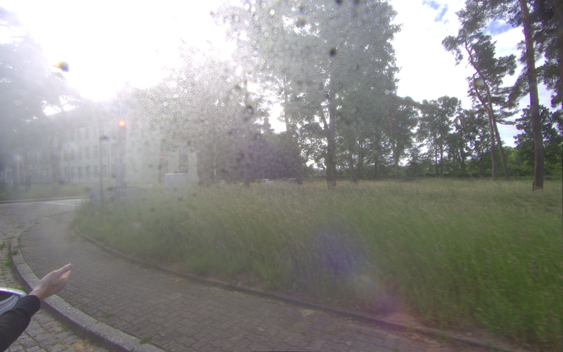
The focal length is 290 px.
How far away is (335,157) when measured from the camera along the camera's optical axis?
19.1m

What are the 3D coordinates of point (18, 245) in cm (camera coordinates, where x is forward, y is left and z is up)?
(634, 582, -136)

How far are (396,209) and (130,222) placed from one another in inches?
232

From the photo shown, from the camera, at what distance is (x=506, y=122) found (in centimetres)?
4481

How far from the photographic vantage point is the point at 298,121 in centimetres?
2138

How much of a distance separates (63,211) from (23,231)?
6.45m

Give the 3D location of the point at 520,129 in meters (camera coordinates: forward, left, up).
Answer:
(41.91, -34.75, 7.22)

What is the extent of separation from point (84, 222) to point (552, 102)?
53.7 m

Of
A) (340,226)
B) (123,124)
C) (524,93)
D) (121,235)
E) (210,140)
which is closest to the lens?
(340,226)

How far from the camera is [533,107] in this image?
17.8 meters

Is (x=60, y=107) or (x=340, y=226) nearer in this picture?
(x=340, y=226)

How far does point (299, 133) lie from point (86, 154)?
53087 mm

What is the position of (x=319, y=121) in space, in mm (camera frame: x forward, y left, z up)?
(19192, -2498, 3860)

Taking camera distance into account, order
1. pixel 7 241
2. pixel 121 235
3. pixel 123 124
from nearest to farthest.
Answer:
pixel 121 235 < pixel 7 241 < pixel 123 124

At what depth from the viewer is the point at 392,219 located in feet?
12.5

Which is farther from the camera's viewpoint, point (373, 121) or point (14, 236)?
point (373, 121)

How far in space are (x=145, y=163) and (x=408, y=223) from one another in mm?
49474

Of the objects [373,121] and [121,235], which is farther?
[373,121]

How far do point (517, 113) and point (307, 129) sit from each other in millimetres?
41485

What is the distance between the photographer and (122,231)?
6513 millimetres

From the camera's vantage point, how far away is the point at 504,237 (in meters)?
3.43

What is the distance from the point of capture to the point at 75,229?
325 inches

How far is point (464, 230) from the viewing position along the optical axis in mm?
3581
